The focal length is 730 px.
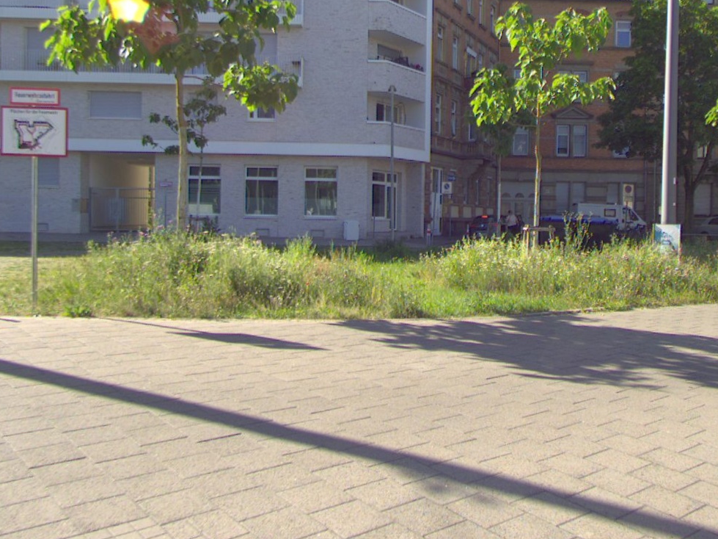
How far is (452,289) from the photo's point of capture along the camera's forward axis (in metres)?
12.5

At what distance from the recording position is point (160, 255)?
11.0 meters

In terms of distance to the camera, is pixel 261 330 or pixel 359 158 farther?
pixel 359 158

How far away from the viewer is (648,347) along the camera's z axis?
7.58 meters

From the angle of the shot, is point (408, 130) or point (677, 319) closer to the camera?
point (677, 319)

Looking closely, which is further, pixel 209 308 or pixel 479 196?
pixel 479 196

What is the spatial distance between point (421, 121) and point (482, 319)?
2881 centimetres

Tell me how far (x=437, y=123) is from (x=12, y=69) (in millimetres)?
20584

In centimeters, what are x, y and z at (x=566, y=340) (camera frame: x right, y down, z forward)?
(227, 74, 789)

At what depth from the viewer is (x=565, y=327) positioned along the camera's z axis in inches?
339

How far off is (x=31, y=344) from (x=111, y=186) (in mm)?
33831

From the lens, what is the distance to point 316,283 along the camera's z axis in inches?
425

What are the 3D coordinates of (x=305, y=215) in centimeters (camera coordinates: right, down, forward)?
(-252, -250, 3487)

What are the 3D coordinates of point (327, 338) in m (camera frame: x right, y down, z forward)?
(-0.31, 0.68, 7.55)

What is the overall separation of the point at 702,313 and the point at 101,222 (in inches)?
1295

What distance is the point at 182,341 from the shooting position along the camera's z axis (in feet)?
23.8

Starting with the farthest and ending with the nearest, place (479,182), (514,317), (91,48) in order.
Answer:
(479,182)
(91,48)
(514,317)

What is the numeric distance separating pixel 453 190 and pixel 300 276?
105ft

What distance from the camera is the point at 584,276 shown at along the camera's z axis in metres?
12.1

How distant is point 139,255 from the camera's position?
440 inches

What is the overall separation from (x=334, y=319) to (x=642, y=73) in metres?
27.9

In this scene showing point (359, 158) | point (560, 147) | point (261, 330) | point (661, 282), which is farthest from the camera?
point (560, 147)

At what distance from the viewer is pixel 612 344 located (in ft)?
25.4
